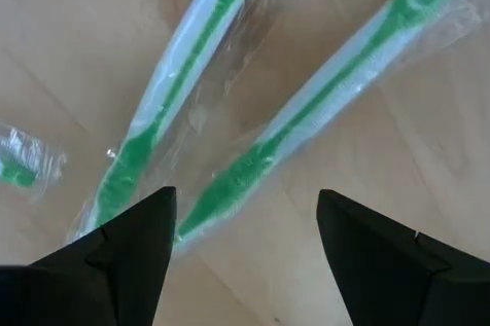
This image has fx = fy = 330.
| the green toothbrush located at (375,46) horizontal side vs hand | Right |
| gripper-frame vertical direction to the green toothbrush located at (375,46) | Up |
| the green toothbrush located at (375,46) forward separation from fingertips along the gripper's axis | 6 mm |
